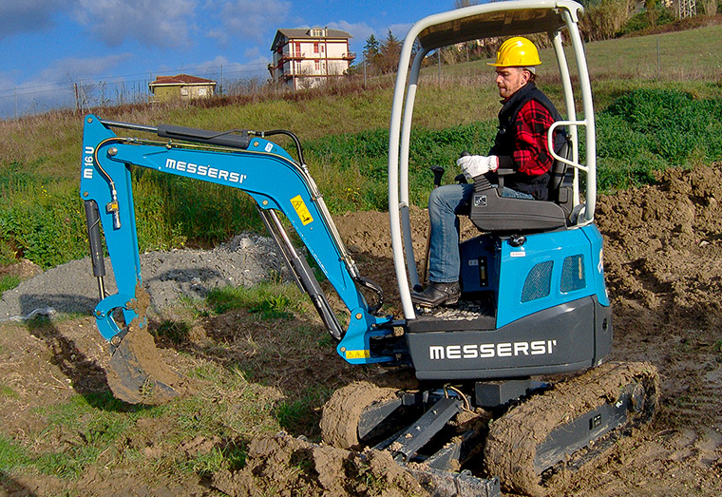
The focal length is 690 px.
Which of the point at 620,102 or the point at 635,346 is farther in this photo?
the point at 620,102

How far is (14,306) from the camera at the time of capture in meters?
7.52

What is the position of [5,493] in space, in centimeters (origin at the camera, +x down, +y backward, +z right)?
(149, -419, -216)

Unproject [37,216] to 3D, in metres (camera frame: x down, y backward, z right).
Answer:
(-0.48, -10.22, -4.78)

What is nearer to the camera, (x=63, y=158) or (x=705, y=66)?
(x=63, y=158)

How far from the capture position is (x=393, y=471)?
3404mm

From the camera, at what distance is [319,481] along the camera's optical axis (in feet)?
11.6

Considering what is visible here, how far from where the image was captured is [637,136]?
13.4 metres

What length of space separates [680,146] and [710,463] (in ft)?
31.7

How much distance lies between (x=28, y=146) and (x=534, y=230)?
18748 millimetres

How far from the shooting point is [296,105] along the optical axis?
20.9 metres

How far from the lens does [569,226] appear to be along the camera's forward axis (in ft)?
13.5

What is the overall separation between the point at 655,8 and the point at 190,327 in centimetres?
4203

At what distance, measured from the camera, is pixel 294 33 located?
58.4m

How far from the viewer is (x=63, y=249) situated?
392 inches

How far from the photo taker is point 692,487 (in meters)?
3.88

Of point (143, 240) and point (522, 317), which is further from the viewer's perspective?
point (143, 240)

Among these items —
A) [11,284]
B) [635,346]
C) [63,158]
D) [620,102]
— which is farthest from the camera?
[63,158]

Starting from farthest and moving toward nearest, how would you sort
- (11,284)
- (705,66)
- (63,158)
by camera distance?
1. (705,66)
2. (63,158)
3. (11,284)

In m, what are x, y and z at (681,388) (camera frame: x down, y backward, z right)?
(1.05, -5.18, 2.41)

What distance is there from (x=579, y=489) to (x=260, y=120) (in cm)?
1728

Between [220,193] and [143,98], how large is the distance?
13162mm

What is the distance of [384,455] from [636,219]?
6.97 metres
